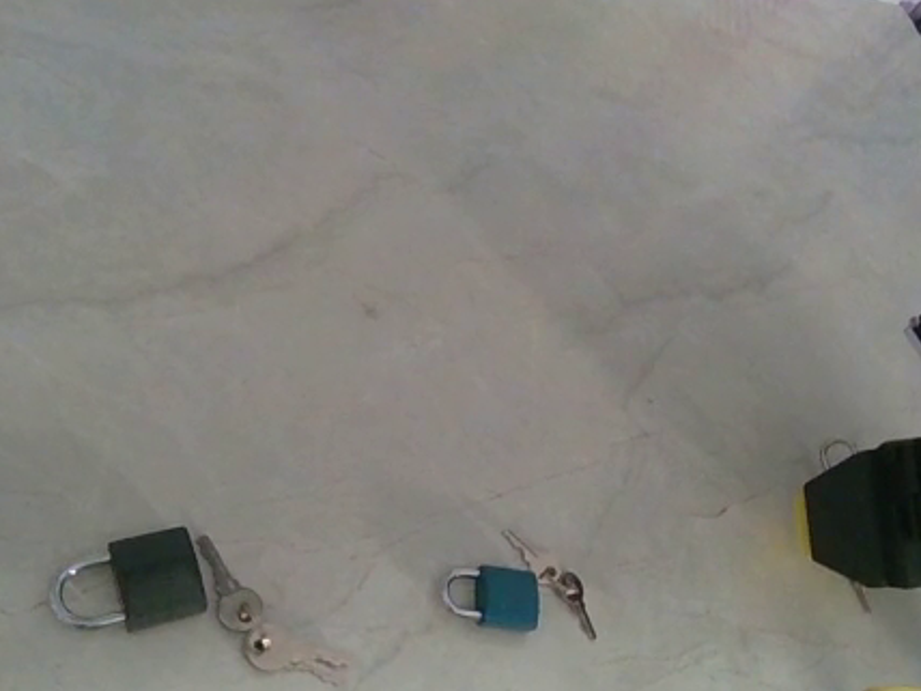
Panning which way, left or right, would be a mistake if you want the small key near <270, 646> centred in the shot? Right
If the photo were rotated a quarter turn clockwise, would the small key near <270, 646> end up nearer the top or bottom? Top
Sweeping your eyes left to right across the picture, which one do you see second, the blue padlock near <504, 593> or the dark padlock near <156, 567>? The blue padlock
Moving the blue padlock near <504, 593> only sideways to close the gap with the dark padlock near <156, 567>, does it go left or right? Left
